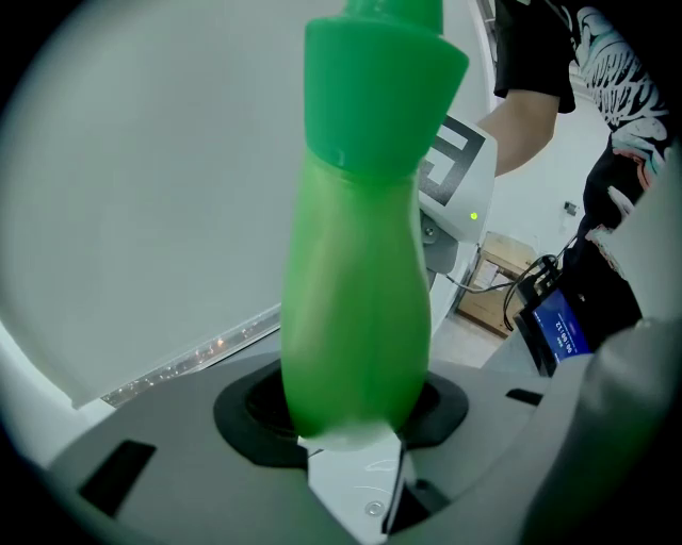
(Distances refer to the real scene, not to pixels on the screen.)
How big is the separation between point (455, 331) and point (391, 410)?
4.734 ft

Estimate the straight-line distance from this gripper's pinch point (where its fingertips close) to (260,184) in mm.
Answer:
221

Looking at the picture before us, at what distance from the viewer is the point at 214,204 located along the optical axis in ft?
0.525

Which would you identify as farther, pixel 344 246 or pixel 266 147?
pixel 266 147

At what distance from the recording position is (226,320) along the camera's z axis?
0.745 ft

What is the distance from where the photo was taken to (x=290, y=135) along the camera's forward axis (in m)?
0.179

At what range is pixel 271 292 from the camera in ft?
0.879

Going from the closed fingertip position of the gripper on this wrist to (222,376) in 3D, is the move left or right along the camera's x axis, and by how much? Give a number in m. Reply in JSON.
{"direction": "left", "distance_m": 0.067}

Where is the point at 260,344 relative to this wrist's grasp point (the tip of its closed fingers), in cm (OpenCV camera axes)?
(-15.2, 7.6, 14.5)

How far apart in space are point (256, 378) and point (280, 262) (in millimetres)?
216

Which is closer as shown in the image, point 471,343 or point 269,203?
point 269,203

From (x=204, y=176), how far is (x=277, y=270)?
0.174 metres

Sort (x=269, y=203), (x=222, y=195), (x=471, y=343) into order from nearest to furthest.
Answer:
(x=222, y=195)
(x=269, y=203)
(x=471, y=343)

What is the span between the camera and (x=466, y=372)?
61mm

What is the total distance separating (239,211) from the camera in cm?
18.4

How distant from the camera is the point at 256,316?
0.265 m

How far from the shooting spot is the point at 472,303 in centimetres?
109.7

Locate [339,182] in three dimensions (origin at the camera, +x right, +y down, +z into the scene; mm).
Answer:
(-1, -29, 48)

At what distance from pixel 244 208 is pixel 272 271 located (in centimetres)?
11.0

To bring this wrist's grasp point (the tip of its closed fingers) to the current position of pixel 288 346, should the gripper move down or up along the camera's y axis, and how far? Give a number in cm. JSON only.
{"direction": "up", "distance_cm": 2.4}

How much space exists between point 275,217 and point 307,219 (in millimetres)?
199

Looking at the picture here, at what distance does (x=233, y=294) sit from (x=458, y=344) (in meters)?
1.409

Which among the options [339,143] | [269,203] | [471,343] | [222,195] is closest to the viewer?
[339,143]

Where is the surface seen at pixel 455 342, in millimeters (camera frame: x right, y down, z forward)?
(874, 539, 1023)

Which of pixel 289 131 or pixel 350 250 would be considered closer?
pixel 350 250

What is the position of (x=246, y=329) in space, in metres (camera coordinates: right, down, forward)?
(-0.170, 0.103, 0.255)

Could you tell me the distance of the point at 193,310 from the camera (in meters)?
0.183
